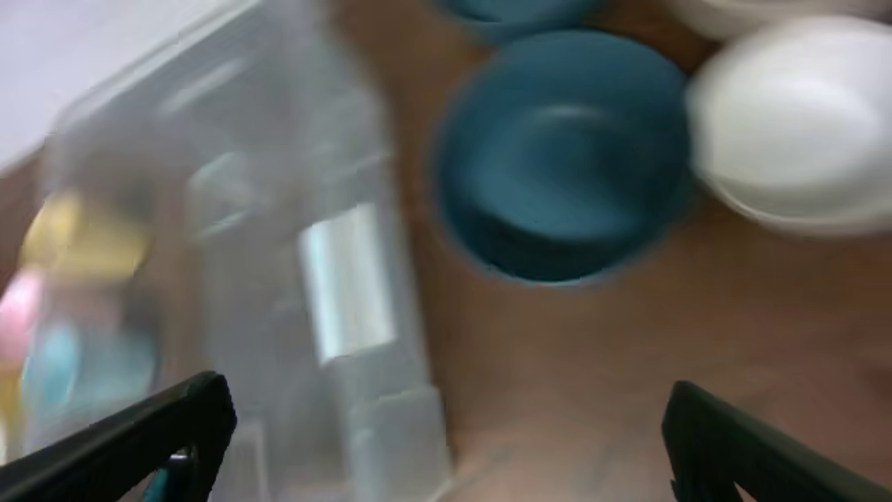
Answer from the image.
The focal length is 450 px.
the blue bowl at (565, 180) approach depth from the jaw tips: 24.9 cm
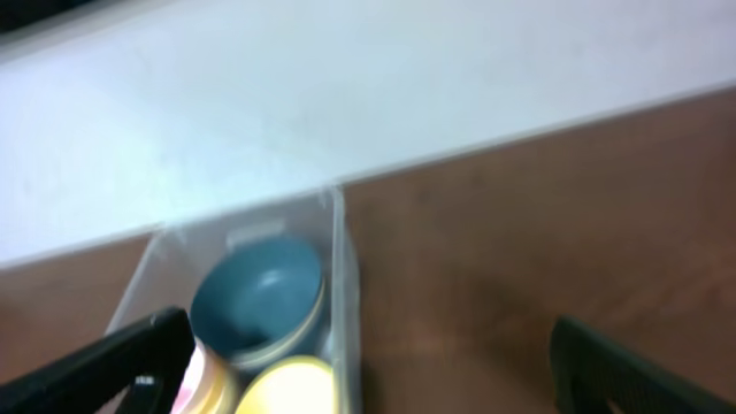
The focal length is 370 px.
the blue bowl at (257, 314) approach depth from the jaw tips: 29.9 cm
